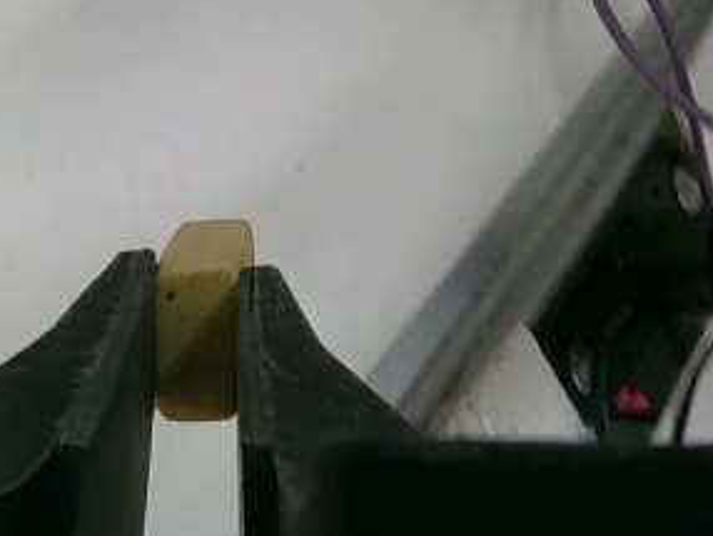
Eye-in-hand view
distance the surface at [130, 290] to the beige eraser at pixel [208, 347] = 1 inch
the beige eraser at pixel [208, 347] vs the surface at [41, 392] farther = The beige eraser at pixel [208, 347]
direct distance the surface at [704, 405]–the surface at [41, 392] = 23 inches
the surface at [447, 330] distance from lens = 19 inches
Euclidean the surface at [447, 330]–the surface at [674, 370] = 7 inches
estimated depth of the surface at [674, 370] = 24 inches
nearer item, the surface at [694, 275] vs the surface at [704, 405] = The surface at [694, 275]
